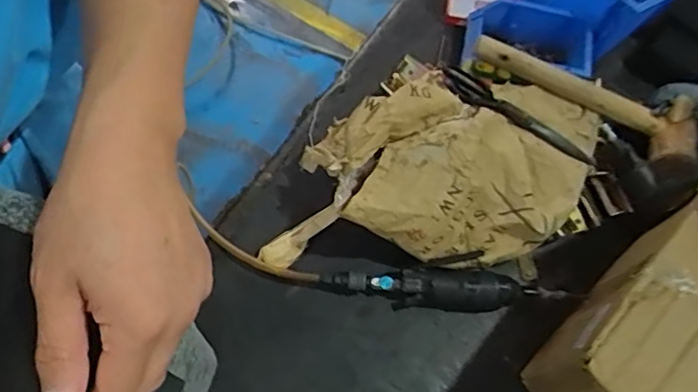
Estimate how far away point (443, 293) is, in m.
0.711
